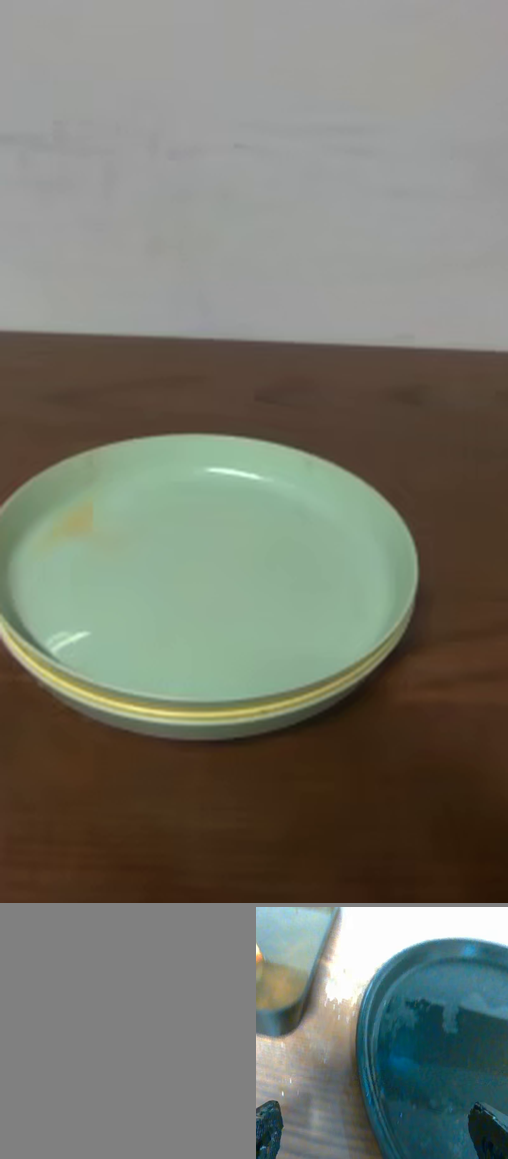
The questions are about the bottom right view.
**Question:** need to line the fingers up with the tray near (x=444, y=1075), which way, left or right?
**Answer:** Right

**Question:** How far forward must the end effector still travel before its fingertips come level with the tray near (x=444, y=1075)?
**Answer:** ~0.088 m

